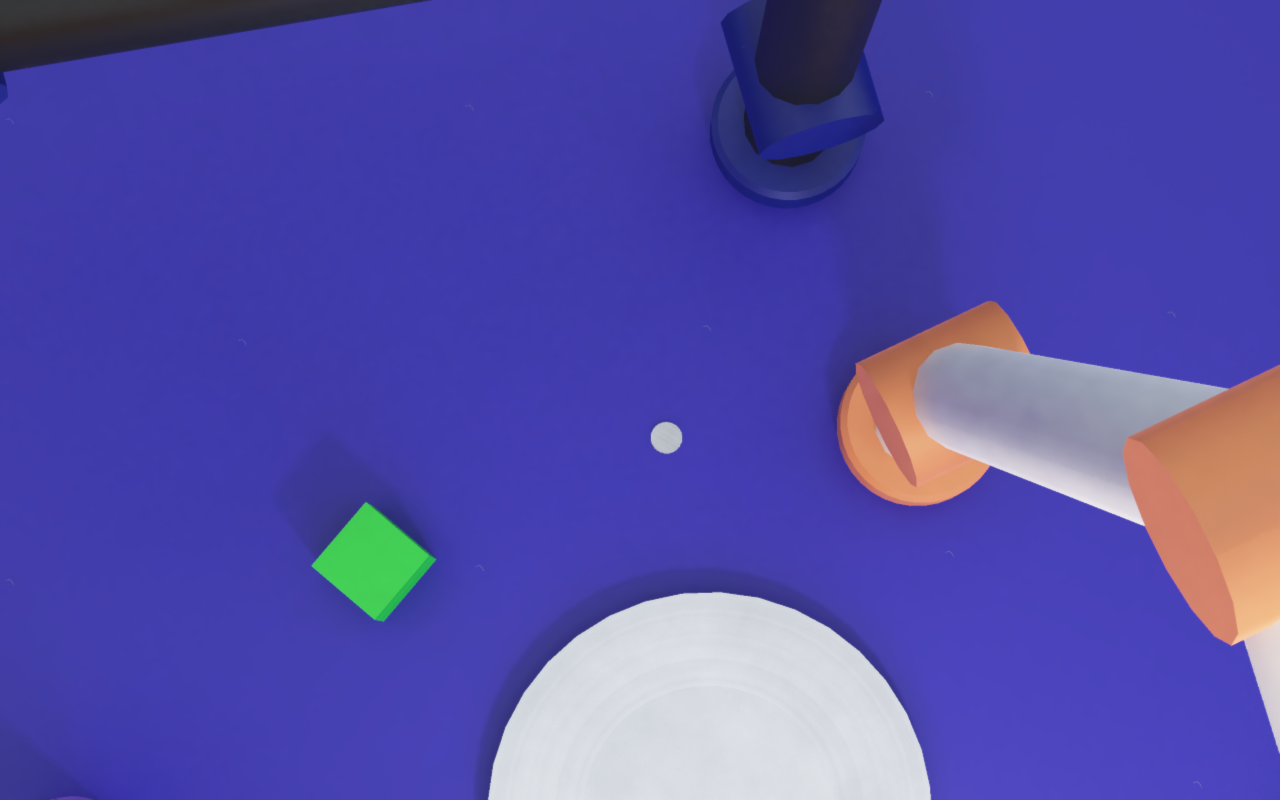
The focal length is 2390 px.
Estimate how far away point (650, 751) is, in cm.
146.3
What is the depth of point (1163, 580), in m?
1.478
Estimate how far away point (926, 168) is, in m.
1.507
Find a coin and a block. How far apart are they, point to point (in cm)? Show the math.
Coin: pixel (666, 437), depth ≈ 148.6 cm
Block: pixel (373, 562), depth ≈ 143.0 cm
Offset in the image plane ≈ 19.1 cm
Depth offset = 148.6 - 143.0 = 5.6 cm
Distance = sqrt(offset in the image plane^2 + depth offset^2) = sqrt(19.1^2 + 5.6^2) = 19.9 cm
